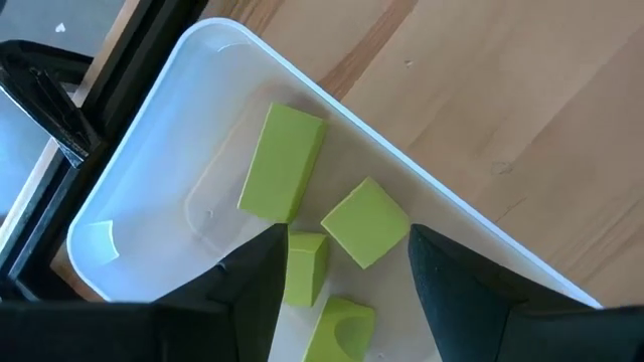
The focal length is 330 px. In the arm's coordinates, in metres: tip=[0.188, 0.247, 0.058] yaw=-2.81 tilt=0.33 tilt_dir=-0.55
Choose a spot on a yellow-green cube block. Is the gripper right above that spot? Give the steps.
Yellow-green cube block: pixel (338, 345)
Where the gripper would land: (366, 216)
Error right in the picture ≈ -0.010 m
Error up in the picture ≈ -0.057 m
Picture right, in the arm's axes = (cos(yaw), sin(yaw)) = (cos(-2.81), sin(-2.81)) = (-0.946, -0.326)
Picture up, in the arm's axes = (-sin(yaw), cos(yaw)) = (0.326, -0.946)
Move = error right * picture right + error up * picture up = -0.010 * (-0.946, -0.326) + (-0.057) * (0.326, -0.946) = (-0.009, 0.057) m
Goal = tip + move = (0.188, 0.247) + (-0.009, 0.057) = (0.179, 0.304) m
Distance to move = sqrt((-0.009)^2 + 0.057^2) = 0.058 m
Lined up (within 0.02 m)? 0.058 >= 0.02, so no
